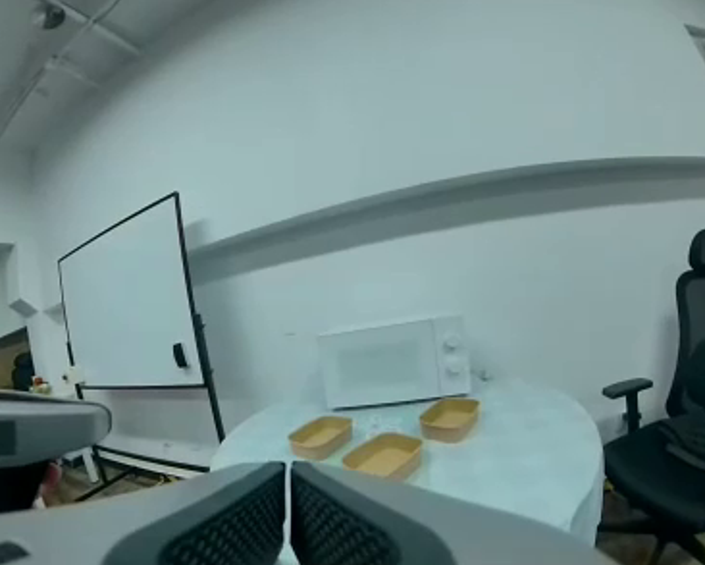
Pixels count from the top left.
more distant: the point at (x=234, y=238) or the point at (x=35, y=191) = the point at (x=35, y=191)
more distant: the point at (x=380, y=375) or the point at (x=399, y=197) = the point at (x=399, y=197)
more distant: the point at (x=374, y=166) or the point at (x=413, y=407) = the point at (x=374, y=166)
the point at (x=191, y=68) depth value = 138 centimetres
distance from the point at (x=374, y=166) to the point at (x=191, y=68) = 130 centimetres
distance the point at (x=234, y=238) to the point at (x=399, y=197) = 77 centimetres
